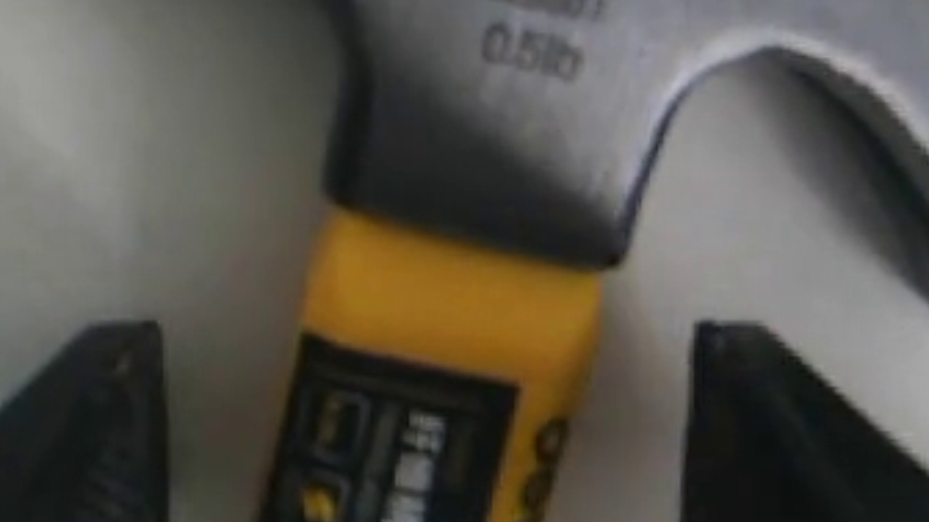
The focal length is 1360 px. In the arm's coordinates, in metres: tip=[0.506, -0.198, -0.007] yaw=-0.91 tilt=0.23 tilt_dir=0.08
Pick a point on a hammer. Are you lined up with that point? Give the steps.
Hammer: pixel (482, 51)
Going straight down, the gripper lands at: (439, 422)
Error right in the picture ~ 0.001 m
Error up in the picture ~ 0.034 m
Picture right, in the arm's axes = (cos(yaw), sin(yaw)) = (cos(-0.91), sin(-0.91)) = (0.614, -0.790)
Picture up, in the arm's axes = (-sin(yaw), cos(yaw)) = (0.790, 0.614)
Move = error right * picture right + error up * picture up = 0.001 * (0.614, -0.790) + 0.034 * (0.790, 0.614) = (0.027, 0.020) m
Target = tip + move = (0.506, -0.198) + (0.027, 0.020) = (0.533, -0.178) m
Distance to move = sqrt(0.027**2 + 0.020**2) = 0.034 m
Lined up (within 0.02 m)? 0.034 >= 0.02, so no
